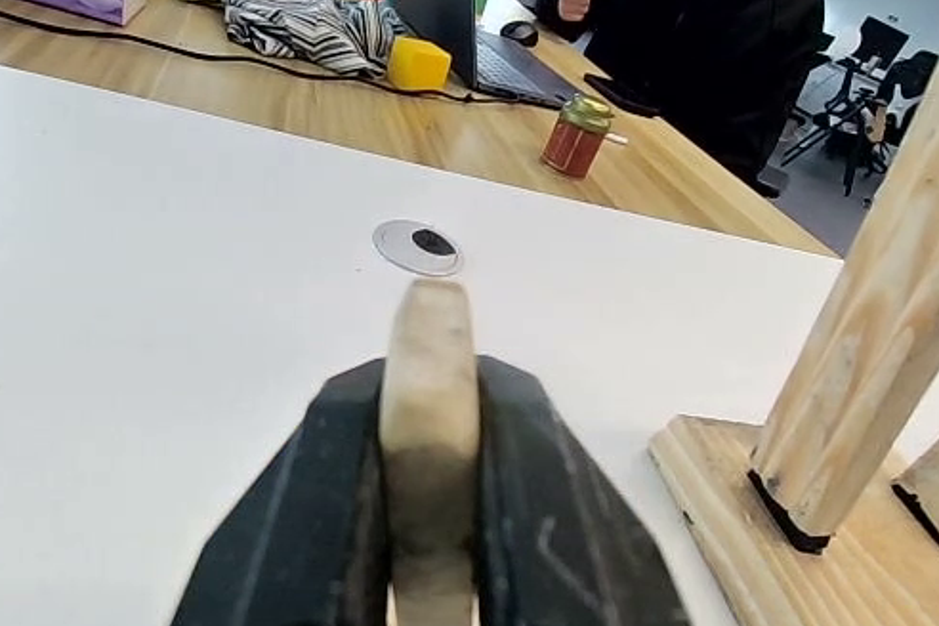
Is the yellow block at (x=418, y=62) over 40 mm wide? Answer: yes
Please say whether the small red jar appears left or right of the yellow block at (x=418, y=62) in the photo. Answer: right
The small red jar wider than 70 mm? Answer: no
